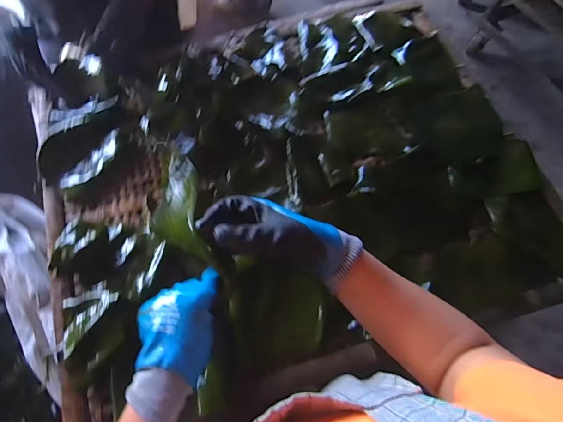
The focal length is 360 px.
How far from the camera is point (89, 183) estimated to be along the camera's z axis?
0.660 meters

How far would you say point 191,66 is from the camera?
2.601ft

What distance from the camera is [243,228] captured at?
35.9 cm

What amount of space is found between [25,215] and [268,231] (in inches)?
39.33

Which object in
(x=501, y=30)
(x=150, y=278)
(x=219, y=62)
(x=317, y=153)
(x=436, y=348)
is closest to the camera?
(x=436, y=348)

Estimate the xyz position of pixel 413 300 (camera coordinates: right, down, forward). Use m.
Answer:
(0.134, 0.094, 0.394)

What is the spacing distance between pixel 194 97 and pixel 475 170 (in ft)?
1.941

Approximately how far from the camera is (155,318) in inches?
13.95

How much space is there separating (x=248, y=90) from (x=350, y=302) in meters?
0.549

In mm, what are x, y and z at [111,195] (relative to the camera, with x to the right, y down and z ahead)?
(-331, -31, 657)

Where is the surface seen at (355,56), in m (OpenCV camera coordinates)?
(0.165, -0.360, 0.877)

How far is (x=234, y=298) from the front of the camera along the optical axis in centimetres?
58.1

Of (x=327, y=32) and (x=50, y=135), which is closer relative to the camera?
(x=50, y=135)

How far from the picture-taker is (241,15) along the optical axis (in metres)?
2.045

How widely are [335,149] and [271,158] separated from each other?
12.8cm

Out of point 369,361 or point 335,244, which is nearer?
point 335,244

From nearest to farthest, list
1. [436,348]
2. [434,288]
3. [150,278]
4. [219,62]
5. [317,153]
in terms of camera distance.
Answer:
[436,348]
[150,278]
[434,288]
[317,153]
[219,62]

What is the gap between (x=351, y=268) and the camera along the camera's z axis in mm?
389

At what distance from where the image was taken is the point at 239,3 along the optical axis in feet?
6.599

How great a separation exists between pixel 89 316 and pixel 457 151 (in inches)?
29.82

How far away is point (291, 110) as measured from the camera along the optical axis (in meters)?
0.786

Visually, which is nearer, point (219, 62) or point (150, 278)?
point (150, 278)

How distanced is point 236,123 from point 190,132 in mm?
101
